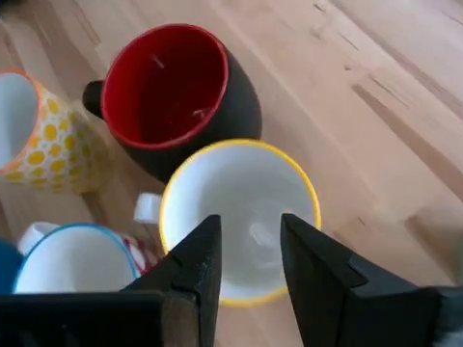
- From the camera's view, the yellow-rimmed white mug at column 240, row 181 is on which side of the yellow-rimmed patterned mug at column 21, row 129: left or right?
= right
- After rotating the image 360 degrees, does the yellow-rimmed patterned mug at column 21, row 129 appear to the left of the yellow-rimmed white mug at column 240, row 181?
= yes
